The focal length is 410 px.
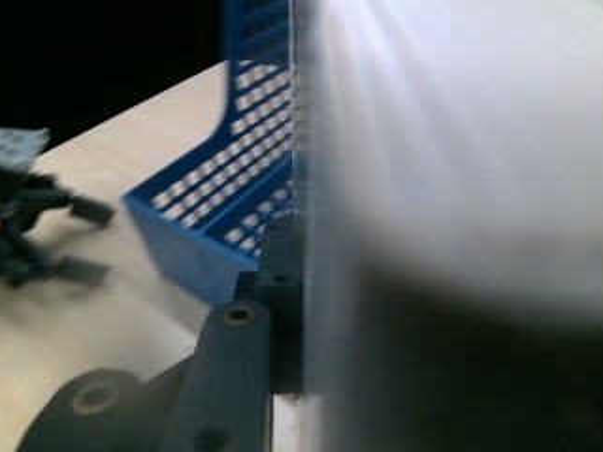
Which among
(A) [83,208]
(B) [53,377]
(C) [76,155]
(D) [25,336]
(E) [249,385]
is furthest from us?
(C) [76,155]

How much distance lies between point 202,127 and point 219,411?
55.4 cm

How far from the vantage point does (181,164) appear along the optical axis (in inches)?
13.42

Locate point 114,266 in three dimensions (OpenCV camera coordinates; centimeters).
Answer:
(-17.5, 3.8, 37.8)

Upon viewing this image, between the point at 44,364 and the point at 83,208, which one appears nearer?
the point at 44,364

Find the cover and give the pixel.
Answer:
[496, 189]

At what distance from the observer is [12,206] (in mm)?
336

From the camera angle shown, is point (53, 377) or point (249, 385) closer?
point (249, 385)

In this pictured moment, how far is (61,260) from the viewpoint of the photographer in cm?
33.0

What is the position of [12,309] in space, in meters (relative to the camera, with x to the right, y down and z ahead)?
(-0.253, 0.073, 0.350)

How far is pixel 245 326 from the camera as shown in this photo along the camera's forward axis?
0.07 meters

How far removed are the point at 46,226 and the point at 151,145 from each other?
0.17 m

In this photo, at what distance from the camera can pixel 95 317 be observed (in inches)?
13.17

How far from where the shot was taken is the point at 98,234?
1.360 ft

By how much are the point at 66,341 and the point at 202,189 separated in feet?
0.56

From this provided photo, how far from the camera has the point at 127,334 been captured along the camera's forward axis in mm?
318

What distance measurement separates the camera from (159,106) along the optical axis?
2.081 feet

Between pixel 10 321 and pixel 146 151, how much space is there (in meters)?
0.27
